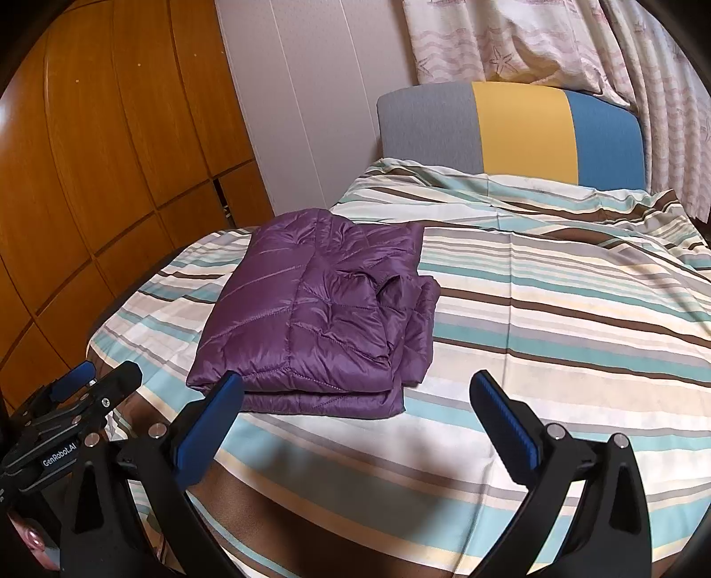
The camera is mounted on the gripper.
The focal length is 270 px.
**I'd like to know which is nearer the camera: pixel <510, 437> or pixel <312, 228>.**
pixel <510, 437>

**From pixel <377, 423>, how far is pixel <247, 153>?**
roughly 1775 millimetres

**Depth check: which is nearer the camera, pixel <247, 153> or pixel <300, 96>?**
pixel <300, 96>

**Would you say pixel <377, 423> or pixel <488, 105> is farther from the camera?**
pixel <488, 105>

